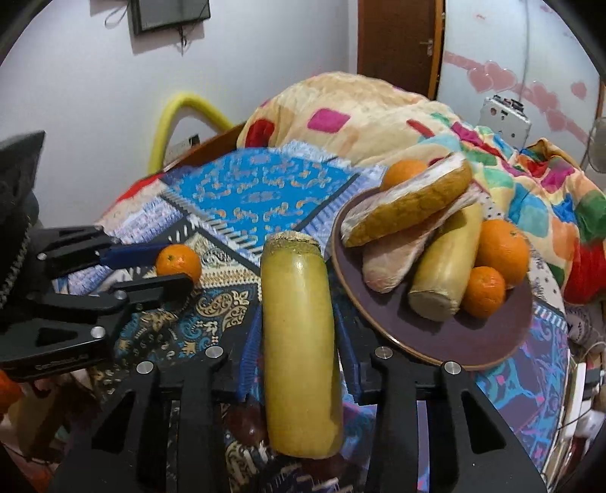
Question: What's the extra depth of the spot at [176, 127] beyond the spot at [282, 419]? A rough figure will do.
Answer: 0.91 m farther.

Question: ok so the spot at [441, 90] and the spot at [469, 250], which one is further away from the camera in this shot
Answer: The spot at [441, 90] is deeper.

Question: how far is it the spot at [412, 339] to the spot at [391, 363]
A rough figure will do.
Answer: About 0.06 m apart.

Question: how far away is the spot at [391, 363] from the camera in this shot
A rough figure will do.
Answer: Its depth is about 0.07 m.

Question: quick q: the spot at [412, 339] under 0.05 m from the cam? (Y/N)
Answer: N.

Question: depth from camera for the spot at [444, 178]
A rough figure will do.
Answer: Roughly 0.12 m.

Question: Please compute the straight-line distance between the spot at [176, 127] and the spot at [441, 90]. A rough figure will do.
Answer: Roughly 1.89 m.

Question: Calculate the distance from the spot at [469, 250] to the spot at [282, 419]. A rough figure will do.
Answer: My estimate is 0.15 m.

